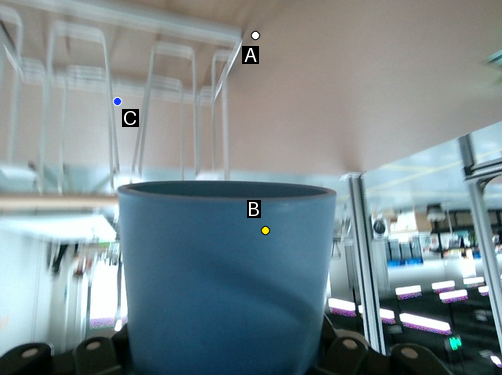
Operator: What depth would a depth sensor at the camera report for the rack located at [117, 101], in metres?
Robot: 0.428 metres.
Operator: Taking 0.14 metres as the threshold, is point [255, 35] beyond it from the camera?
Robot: Yes.
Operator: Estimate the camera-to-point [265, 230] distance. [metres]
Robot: 0.081 metres.
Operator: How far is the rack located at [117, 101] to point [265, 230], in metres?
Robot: 0.421 metres.
